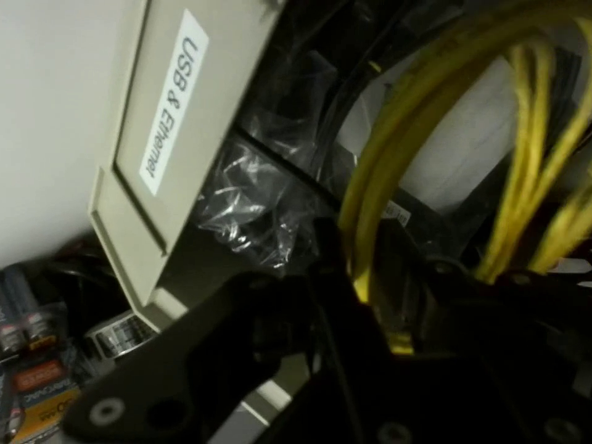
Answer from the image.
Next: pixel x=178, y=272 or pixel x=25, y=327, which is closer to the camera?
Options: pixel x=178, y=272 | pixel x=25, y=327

pixel x=178, y=272

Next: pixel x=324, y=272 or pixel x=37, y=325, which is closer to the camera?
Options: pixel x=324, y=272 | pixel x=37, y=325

pixel x=324, y=272

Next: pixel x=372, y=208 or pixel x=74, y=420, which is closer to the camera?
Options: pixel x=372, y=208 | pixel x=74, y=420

pixel x=74, y=420

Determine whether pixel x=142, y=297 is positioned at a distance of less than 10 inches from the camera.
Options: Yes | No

Yes

